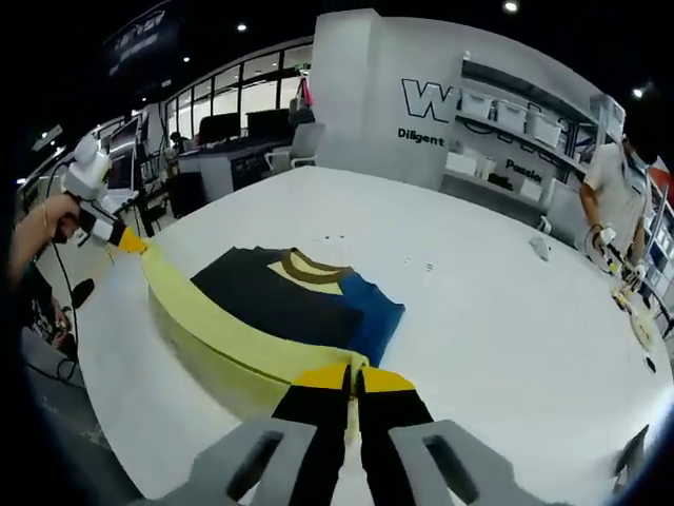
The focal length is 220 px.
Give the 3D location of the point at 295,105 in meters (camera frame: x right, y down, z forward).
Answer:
(-0.617, -1.794, 2.001)

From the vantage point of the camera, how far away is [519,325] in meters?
0.311

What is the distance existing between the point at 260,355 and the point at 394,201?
26.46 inches

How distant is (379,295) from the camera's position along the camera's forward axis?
351 mm

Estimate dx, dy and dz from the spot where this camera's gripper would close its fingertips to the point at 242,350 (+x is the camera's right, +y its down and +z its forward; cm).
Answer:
(-9.1, 0.9, 1.5)

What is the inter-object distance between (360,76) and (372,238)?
240.9 cm

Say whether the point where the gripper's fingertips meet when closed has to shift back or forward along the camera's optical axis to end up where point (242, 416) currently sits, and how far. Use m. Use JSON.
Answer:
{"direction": "forward", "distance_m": 0.054}

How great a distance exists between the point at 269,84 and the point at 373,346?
13.612ft

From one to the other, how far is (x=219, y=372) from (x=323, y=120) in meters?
2.632

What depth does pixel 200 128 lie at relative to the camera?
1.883 metres

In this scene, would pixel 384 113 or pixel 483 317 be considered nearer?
pixel 483 317

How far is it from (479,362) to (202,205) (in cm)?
275.5

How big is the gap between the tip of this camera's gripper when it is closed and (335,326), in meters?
0.173

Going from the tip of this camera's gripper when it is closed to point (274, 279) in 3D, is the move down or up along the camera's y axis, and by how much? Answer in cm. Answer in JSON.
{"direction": "up", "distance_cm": 2.9}

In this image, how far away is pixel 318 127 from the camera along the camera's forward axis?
6.158ft

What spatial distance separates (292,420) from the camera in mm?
61

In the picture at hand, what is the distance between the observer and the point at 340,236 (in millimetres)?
502

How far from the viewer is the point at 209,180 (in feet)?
6.262

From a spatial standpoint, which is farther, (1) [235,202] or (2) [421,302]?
(1) [235,202]

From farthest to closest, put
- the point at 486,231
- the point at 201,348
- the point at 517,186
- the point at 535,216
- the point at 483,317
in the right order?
1. the point at 535,216
2. the point at 517,186
3. the point at 486,231
4. the point at 483,317
5. the point at 201,348

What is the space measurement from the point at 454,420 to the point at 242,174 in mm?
2349

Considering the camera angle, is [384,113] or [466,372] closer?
[466,372]

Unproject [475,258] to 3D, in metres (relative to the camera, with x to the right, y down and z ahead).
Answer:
(0.304, -0.013, 0.477)

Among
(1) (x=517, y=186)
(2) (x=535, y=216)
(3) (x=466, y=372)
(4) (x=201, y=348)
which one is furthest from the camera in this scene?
(2) (x=535, y=216)

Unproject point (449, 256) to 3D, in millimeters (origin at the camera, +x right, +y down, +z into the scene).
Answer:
(227, -17, 472)

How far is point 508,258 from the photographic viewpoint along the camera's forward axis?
493mm

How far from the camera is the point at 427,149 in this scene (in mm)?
2141
